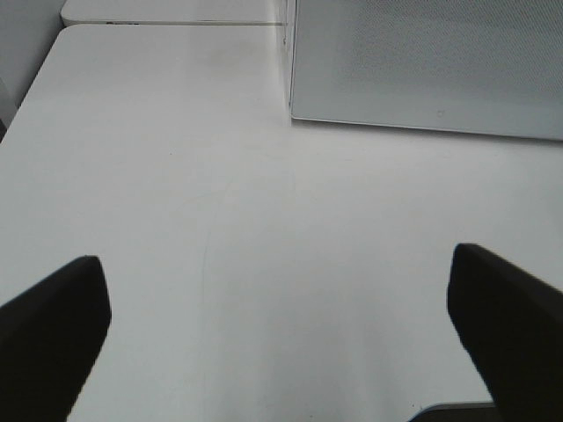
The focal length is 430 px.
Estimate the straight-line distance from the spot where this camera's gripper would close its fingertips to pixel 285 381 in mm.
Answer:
246

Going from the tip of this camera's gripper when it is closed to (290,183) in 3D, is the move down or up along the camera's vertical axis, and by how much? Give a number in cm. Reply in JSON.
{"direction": "up", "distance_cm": 4.1}

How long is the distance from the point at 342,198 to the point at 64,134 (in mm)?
330

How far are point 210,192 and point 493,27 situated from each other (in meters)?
0.332

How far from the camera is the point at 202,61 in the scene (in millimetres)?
616

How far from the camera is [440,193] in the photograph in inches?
18.37

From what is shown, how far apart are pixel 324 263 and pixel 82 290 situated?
0.319m

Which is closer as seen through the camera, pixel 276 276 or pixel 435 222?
pixel 276 276

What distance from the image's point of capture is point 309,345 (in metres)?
0.357

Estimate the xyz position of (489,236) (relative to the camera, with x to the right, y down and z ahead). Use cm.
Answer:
(20.7, 4.4, 43.2)

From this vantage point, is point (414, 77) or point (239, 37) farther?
point (239, 37)

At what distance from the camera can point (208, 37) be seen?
0.658m

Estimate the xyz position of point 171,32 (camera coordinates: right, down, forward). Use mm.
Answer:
(-164, -242, 664)

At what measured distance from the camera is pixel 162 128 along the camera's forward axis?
20.56 inches

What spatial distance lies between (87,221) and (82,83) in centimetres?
23.5

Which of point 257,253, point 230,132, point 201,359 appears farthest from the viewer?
point 230,132

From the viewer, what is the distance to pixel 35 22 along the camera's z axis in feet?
2.007

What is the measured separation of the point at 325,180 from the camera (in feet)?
1.558

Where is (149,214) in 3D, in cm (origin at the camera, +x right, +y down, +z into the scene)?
(-13.0, 2.3, 43.7)

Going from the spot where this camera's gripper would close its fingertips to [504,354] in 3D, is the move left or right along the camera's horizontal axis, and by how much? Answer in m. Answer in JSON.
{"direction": "right", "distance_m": 0.051}

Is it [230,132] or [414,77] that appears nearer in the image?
[414,77]

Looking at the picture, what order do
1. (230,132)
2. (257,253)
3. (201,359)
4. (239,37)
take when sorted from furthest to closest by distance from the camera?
1. (239,37)
2. (230,132)
3. (257,253)
4. (201,359)

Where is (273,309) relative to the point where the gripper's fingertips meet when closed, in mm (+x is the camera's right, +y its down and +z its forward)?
(-6, 70, 255)

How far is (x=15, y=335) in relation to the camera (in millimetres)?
79

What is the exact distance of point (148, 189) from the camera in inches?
18.07

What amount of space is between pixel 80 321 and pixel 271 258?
0.308 metres

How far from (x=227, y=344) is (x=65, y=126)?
336mm
